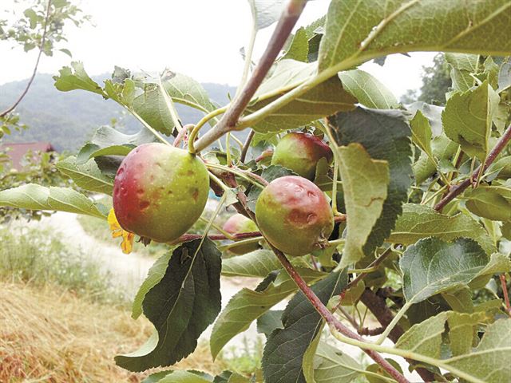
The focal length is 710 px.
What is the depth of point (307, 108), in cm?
33.3
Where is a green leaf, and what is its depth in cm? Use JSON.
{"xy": [382, 148], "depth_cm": 32.8}
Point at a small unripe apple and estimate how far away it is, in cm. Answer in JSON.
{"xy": [160, 191], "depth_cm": 35.4}
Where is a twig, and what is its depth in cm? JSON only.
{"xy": [217, 237], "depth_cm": 49.3}
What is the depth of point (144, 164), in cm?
35.5
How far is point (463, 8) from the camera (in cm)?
29.6
